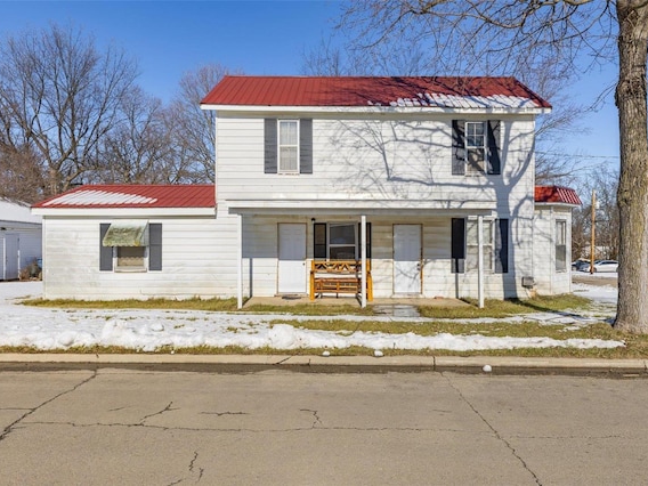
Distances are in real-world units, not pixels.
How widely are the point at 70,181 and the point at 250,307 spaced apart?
2915 centimetres

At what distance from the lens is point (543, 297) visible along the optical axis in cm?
1397

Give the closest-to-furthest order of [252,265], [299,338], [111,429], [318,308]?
[111,429] → [299,338] → [318,308] → [252,265]

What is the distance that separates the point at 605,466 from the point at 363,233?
28.1 feet

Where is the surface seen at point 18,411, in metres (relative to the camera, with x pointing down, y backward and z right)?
(1.73, -4.82, -3.13)

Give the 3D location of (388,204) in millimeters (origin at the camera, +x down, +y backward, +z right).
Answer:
(-954, -11629, 1609)

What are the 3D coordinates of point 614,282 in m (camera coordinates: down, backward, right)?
(2.07, -24.48, 15.30)

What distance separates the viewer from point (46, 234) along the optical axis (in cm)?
1362

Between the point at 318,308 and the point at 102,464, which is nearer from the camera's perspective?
the point at 102,464

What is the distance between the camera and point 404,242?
14037 mm

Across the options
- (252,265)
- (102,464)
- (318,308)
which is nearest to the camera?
(102,464)

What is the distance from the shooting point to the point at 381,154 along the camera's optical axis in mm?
13558

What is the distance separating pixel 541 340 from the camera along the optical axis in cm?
777

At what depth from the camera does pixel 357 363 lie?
6805 mm

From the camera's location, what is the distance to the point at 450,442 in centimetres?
406

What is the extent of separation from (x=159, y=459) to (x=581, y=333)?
7.42m

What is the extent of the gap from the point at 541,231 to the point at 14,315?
1405cm

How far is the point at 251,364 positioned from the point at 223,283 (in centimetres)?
718

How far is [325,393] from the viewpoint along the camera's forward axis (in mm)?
5535

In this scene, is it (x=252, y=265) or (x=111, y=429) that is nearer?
(x=111, y=429)

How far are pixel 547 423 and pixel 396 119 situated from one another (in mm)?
10477

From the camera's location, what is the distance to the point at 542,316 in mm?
10580

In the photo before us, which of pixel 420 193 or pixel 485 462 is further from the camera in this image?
pixel 420 193
